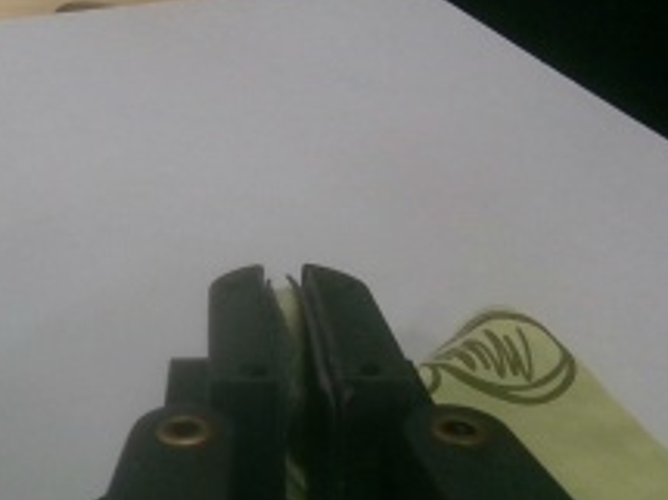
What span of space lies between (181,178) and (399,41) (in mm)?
210

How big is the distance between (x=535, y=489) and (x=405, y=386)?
0.02 m

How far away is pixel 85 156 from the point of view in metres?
0.24

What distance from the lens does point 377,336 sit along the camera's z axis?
91 mm

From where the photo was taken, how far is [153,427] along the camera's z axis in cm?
7.0

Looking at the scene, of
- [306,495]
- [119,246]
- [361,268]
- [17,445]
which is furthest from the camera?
[361,268]

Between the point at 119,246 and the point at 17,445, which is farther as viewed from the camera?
the point at 119,246

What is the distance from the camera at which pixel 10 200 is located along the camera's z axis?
0.21 metres

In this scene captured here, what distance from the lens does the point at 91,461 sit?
15.6 cm

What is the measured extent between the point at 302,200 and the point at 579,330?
0.374ft

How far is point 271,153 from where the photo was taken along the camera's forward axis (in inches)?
11.03

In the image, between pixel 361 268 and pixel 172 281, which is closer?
pixel 172 281

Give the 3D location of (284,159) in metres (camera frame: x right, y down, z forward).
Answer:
(-0.022, -0.037, 0.281)

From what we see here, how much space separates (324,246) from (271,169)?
4.5cm

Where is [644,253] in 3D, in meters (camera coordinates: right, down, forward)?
(0.137, 0.002, 0.331)

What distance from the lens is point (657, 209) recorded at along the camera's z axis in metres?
0.37

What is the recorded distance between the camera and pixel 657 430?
9.62 inches

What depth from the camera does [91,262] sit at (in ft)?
0.66

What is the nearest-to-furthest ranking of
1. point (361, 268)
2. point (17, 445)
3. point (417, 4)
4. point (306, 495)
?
point (306, 495) → point (17, 445) → point (361, 268) → point (417, 4)

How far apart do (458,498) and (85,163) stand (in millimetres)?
206

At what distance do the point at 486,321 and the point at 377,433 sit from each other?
5.54 inches

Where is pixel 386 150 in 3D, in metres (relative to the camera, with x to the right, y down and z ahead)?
(0.022, -0.045, 0.315)

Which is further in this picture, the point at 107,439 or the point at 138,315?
the point at 138,315
